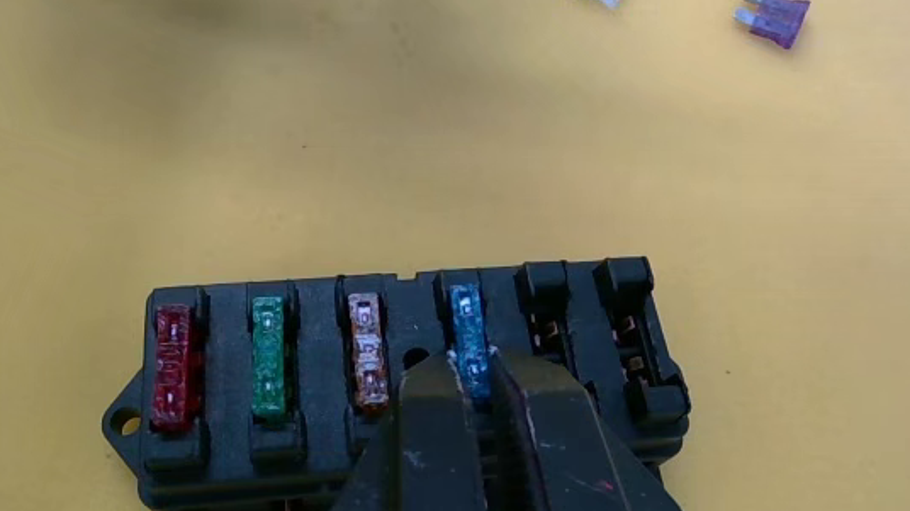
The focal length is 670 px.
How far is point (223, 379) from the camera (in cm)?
11.2
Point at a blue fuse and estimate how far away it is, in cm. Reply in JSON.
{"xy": [467, 321], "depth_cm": 11.4}
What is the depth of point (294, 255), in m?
0.142
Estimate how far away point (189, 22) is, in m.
0.165
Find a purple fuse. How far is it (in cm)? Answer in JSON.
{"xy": [775, 17], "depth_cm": 18.4}
